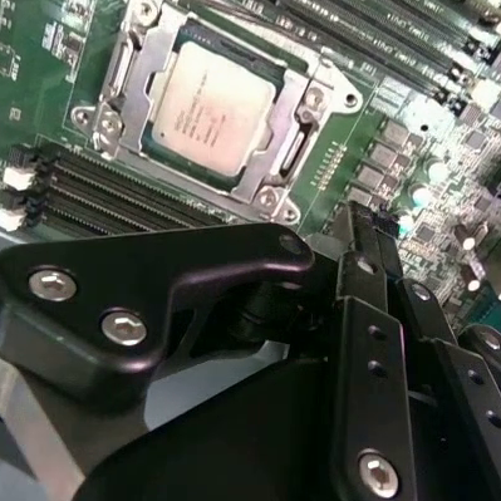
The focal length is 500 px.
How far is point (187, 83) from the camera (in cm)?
18.8
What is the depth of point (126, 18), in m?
0.18
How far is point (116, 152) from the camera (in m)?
0.21
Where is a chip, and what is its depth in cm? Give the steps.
Location: (205, 103)
Opposite edges: (165, 88), (262, 136)
Apparent span = sqrt((262 - 165)**2 + (136 - 88)**2) = 108 px
Actual span ~ 4.0 cm
Distance = focal length * actual span / apparent span = 500 * 4.0 / 108 = 18.5 cm
